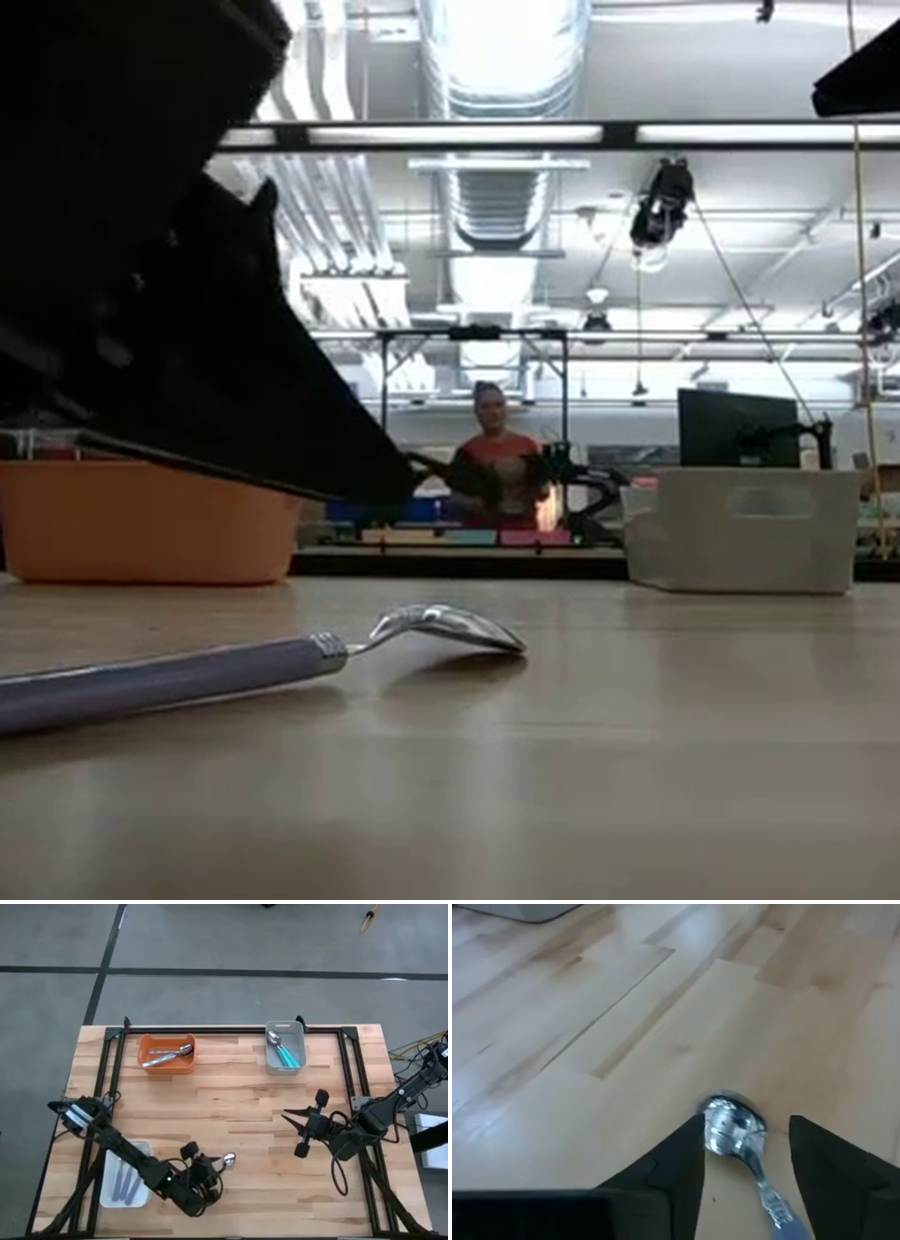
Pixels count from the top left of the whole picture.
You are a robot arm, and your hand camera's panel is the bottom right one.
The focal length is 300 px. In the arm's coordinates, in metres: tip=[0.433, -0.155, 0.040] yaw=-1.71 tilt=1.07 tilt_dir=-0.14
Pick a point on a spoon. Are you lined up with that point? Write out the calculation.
Spoon: at (737, 1136)
Where the gripper would land, going straight down: (742, 1178)
Offset right in the image ≈ -0.002 m
Offset up in the image ≈ 0.018 m
Image right, in the arm's axes = (cos(yaw), sin(yaw)) = (cos(-1.71), sin(-1.71)) = (-0.139, -0.990)
Image up, in the arm's axes = (-sin(yaw), cos(yaw)) = (0.990, -0.139)
Move = offset right * image right + offset up * image up = -0.002 * (-0.139, -0.990) + 0.018 * (0.990, -0.139) = (0.018, -0.001) m
New position = tip + move = (0.433, -0.155) + (0.018, -0.001) = (0.451, -0.156) m
Distance to move = sqrt(0.018^2 + (-0.001)^2) = 0.018 m
Lined up (within 0.02 m)? 0.018 < 0.02, so yes
